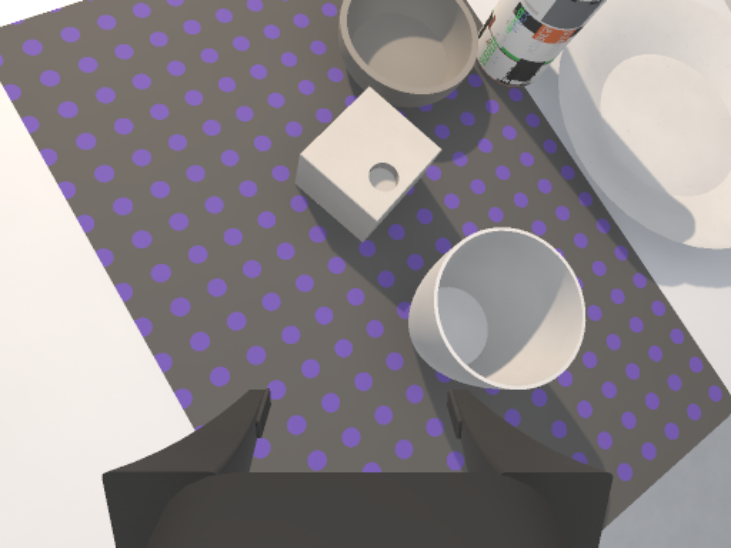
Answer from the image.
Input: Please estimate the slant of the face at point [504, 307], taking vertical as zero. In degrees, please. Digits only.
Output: 14
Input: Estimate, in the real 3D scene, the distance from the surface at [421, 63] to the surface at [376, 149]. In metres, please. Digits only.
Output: 0.102
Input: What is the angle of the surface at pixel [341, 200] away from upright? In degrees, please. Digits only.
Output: 1
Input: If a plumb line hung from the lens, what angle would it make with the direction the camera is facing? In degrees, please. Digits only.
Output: 18
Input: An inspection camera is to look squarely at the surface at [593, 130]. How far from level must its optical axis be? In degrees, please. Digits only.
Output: 69
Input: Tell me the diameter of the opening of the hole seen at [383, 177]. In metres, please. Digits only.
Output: 0.017
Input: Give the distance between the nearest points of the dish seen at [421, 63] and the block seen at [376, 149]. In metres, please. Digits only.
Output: 0.013
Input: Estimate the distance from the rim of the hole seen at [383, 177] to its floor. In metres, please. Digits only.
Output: 0.007
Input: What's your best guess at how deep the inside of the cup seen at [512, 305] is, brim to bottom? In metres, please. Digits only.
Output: 0.077
